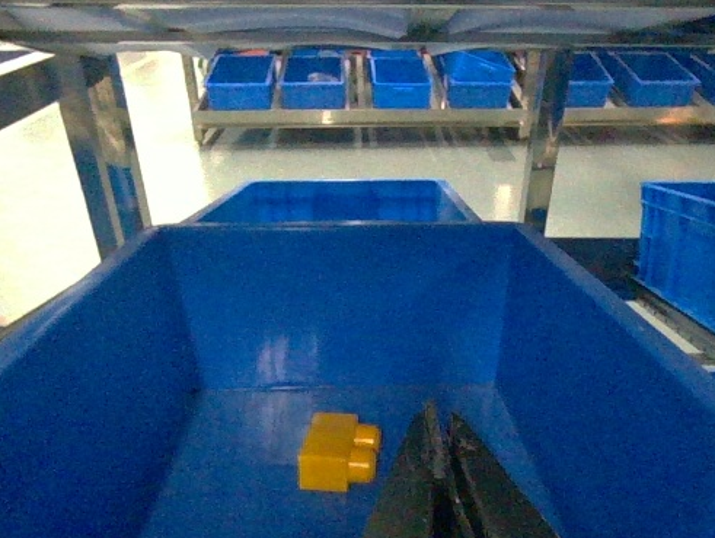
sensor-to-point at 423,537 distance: 7 centimeters
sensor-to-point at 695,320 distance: 81 centimeters
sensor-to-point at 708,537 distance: 24 centimeters
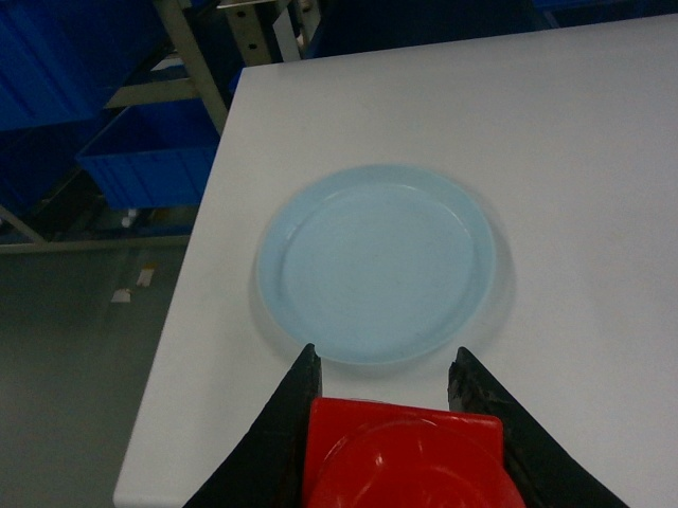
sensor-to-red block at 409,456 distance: 6 centimeters
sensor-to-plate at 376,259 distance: 34 centimeters
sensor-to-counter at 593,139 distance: 38 centimeters
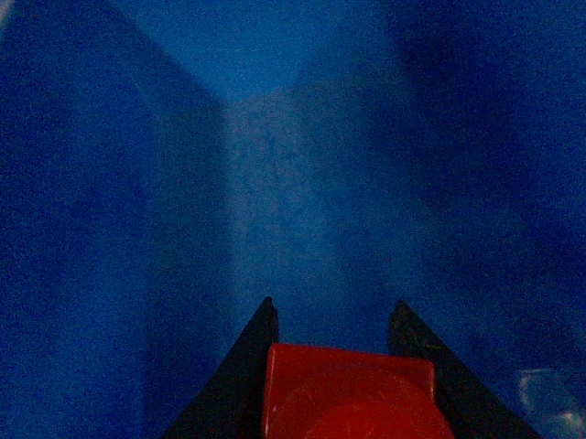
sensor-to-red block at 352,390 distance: 6 centimeters
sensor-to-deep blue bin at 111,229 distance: 27 centimeters
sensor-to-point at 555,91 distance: 24 centimeters
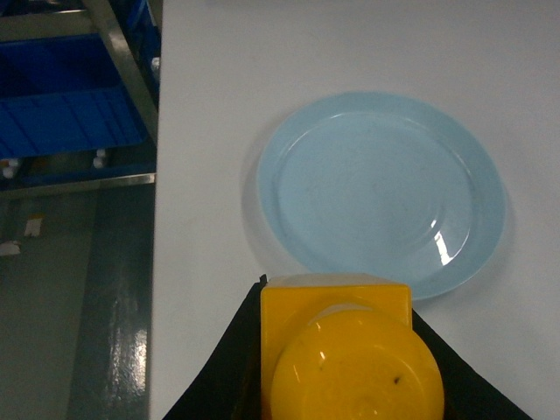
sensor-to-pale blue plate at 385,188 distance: 28 centimeters
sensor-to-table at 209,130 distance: 31 centimeters
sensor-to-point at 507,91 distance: 34 centimeters
